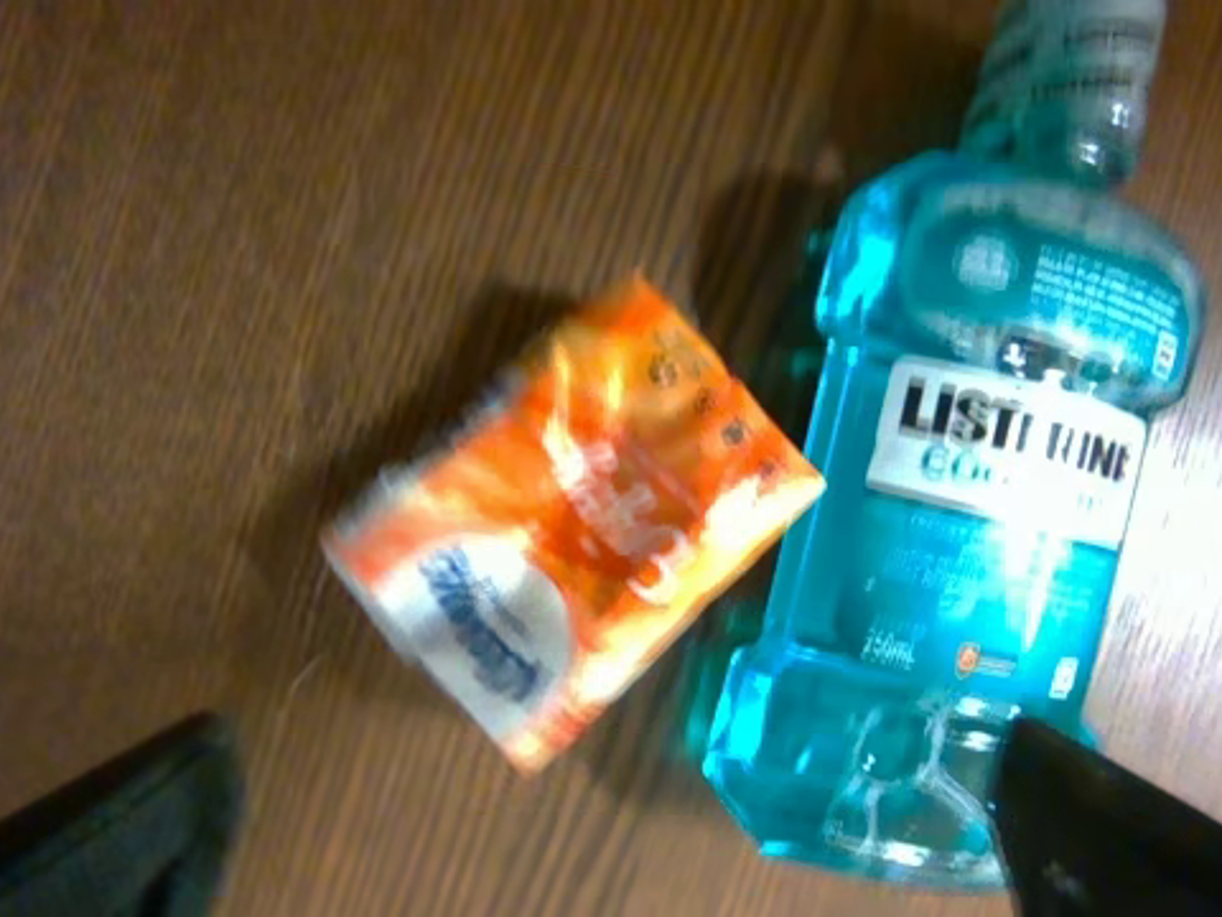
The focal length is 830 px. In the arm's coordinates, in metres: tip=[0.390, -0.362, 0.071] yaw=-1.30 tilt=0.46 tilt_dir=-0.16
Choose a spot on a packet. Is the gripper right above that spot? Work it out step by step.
Packet: at (535, 551)
Where the gripper would land: (551, 647)
Error right in the image: about -0.002 m
Error up in the image: about 0.017 m
Image right, in the arm's axes = (cos(yaw), sin(yaw)) = (cos(-1.30), sin(-1.30)) = (0.267, -0.964)
Image up, in the arm's axes = (-sin(yaw), cos(yaw)) = (0.964, 0.267)
Move = error right * image right + error up * image up = -0.002 * (0.267, -0.964) + 0.017 * (0.964, 0.267) = (0.016, 0.006) m
New position = tip + move = (0.390, -0.362) + (0.016, 0.006) = (0.406, -0.356) m
Length of the move = sqrt(0.016^2 + 0.006^2) = 0.017 m
Lined up (within 0.02 m)? 0.017 < 0.02, so yes
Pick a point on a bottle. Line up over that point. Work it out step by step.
Bottle: at (1011, 301)
Where the gripper would land: (551, 647)
Error right in the image: about 0.081 m
Error up in the image: about 0.063 m
Image right, in the arm's axes = (cos(yaw), sin(yaw)) = (cos(-1.30), sin(-1.30)) = (0.267, -0.964)
Image up, in the arm's axes = (-sin(yaw), cos(yaw)) = (0.964, 0.267)
Move = error right * image right + error up * image up = 0.081 * (0.267, -0.964) + 0.063 * (0.964, 0.267) = (0.082, -0.061) m
New position = tip + move = (0.390, -0.362) + (0.082, -0.061) = (0.472, -0.423) m
Length of the move = sqrt(0.082^2 + (-0.061)^2) = 0.102 m
Lined up to begin with (within 0.02 m)? 0.102 >= 0.02, so no
